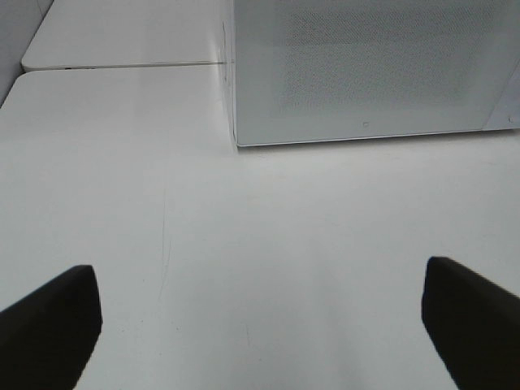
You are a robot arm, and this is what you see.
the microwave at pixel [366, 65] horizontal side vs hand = right
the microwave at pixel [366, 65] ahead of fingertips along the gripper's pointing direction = 346 mm
